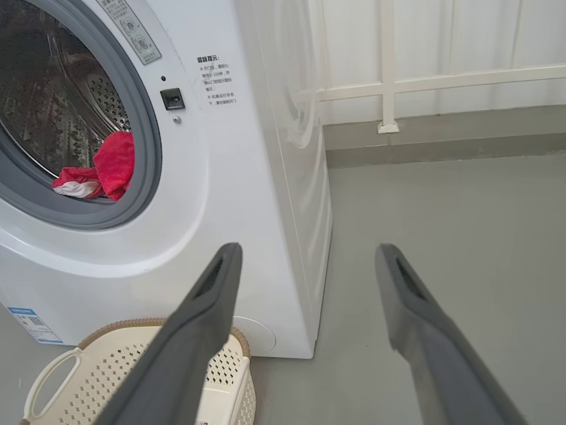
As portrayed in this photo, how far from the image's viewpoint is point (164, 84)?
37.7 cm

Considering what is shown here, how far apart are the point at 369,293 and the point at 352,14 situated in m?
0.975

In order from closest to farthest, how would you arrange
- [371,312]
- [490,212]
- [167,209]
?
[167,209] → [371,312] → [490,212]

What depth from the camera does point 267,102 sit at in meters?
0.384

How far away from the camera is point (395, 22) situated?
45.63 inches

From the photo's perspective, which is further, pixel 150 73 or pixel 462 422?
pixel 150 73

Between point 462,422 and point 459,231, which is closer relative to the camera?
point 462,422

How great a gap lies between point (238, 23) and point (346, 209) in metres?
0.756

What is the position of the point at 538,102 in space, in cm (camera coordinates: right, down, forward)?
(97.4, -41.9, 124.1)

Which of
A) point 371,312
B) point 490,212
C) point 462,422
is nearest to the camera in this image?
point 462,422

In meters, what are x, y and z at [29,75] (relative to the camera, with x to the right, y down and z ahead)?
(-0.519, -0.281, 0.708)

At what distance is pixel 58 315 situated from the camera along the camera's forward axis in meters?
0.649

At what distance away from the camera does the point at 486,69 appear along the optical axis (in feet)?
3.792

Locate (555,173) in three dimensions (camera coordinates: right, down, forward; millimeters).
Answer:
(819, -118, 971)

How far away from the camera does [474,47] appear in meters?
1.133

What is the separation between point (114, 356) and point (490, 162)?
1.184 metres

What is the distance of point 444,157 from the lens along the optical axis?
1157 mm

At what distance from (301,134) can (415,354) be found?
50.9cm

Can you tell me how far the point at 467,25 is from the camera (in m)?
1.107

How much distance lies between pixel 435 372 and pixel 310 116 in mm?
608

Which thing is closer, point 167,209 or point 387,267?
point 387,267

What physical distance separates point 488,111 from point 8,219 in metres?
1.512

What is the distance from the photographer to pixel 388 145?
1179 mm
